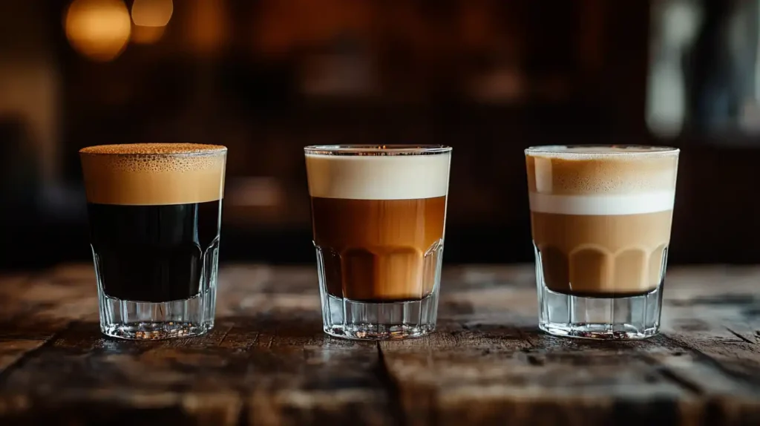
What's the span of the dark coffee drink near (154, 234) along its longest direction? 90 millimeters.
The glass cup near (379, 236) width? 60 millimeters.
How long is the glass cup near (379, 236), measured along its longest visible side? 89 millimeters.
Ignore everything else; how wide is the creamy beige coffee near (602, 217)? 70 millimeters.
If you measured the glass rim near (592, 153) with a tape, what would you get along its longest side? 73 millimeters.
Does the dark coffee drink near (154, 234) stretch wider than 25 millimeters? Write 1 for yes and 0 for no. 1
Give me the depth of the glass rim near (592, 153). 643 millimeters.
